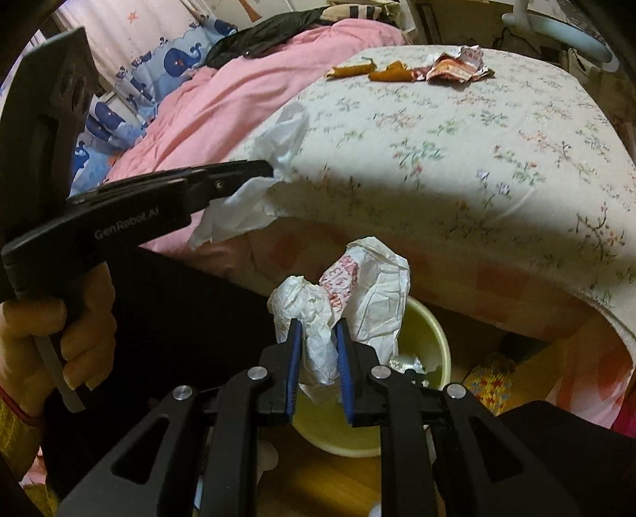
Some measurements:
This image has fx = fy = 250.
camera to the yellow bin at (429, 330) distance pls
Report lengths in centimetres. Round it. approx. 27 cm
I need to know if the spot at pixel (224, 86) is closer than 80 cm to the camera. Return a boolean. true
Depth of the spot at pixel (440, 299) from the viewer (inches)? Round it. approx. 12 in
